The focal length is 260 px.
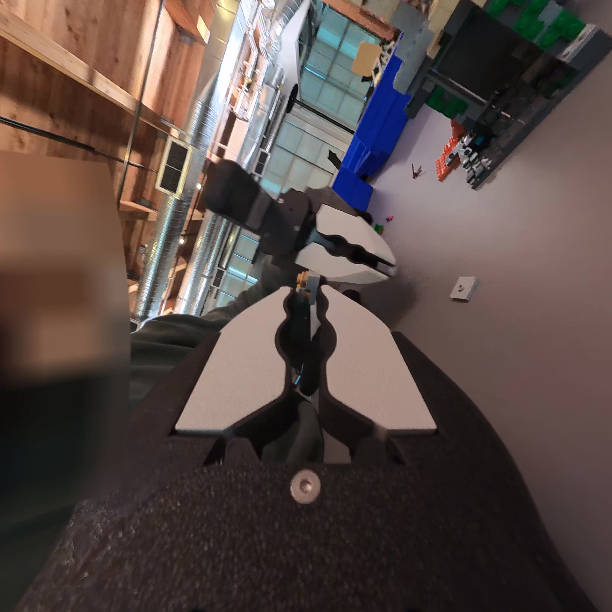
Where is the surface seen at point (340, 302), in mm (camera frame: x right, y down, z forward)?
(15, -2, 113)

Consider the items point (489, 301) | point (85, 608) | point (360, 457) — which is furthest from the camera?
point (489, 301)

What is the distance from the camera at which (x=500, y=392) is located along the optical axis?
0.123 meters

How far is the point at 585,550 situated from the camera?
0.078 metres

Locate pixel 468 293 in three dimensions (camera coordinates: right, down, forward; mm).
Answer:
(106, -8, 168)

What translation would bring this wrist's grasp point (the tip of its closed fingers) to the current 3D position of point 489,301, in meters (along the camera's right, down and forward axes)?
(0.109, 0.006, 0.009)

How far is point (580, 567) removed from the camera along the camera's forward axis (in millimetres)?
77

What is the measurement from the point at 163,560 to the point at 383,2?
0.375 m

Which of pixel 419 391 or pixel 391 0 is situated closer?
pixel 419 391

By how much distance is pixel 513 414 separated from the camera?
0.372ft

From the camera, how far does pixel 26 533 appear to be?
0.606 feet

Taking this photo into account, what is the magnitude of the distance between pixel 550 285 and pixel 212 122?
4.356 metres

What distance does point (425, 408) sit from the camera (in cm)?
6.8

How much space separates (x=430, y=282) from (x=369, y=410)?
0.187 meters

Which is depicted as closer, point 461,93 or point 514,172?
point 514,172

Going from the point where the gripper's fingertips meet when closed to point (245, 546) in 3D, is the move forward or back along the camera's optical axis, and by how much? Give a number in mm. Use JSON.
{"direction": "back", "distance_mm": 102}

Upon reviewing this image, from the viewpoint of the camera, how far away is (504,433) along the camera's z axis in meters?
0.113

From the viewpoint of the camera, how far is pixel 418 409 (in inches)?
2.68

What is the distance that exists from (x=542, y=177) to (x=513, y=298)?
82mm

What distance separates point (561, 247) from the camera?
0.125m

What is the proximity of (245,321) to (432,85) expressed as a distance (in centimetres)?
30.3

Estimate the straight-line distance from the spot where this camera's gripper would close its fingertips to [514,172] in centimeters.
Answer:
17.3

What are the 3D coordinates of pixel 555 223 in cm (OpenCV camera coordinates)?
(13.0, -4.3, 13.4)

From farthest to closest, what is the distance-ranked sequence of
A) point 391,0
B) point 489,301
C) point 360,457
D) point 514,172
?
point 391,0
point 514,172
point 489,301
point 360,457

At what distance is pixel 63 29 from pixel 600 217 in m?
3.860

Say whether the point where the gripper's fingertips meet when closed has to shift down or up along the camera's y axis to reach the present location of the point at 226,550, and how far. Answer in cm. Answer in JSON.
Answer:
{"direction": "down", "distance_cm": 4.8}

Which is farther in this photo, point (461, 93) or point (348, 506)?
point (461, 93)
